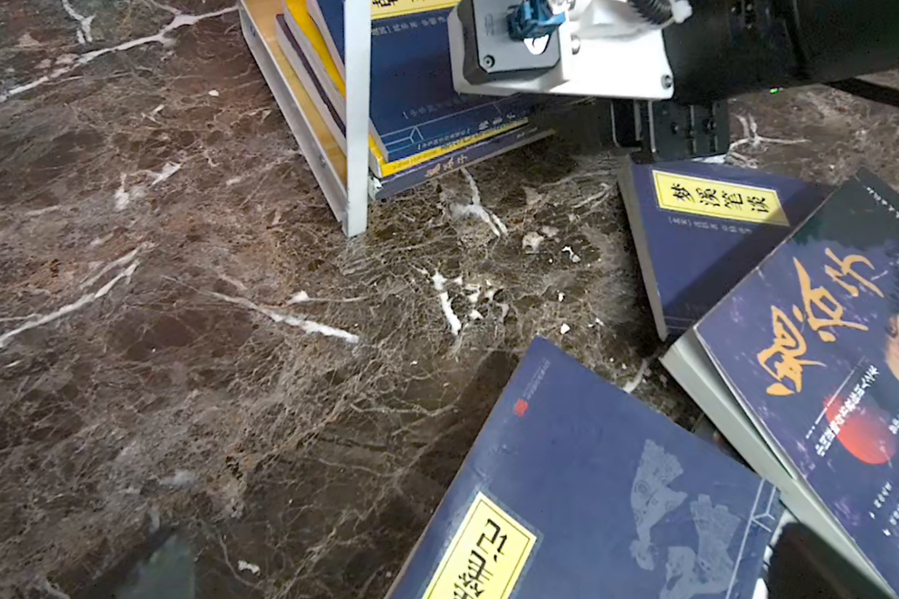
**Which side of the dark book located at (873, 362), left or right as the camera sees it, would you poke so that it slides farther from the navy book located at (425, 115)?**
left

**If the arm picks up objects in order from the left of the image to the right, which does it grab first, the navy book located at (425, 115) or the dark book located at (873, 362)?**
the navy book

